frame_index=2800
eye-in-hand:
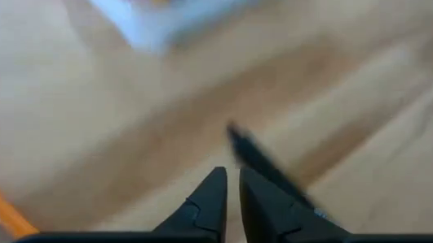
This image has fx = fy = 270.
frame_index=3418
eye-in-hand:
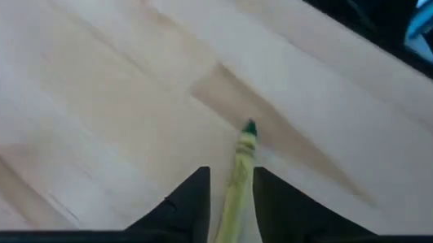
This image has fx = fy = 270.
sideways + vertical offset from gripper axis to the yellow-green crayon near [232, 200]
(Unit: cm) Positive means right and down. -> -0.1, +1.0
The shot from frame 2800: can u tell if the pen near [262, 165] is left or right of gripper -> right
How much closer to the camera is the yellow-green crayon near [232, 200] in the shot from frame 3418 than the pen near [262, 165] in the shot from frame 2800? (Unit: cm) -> 2.9
